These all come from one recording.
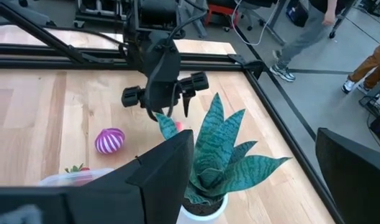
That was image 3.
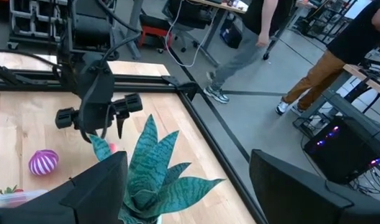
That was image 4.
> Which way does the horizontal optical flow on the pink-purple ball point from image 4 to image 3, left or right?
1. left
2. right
2. right
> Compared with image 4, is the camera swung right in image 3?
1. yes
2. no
2. no
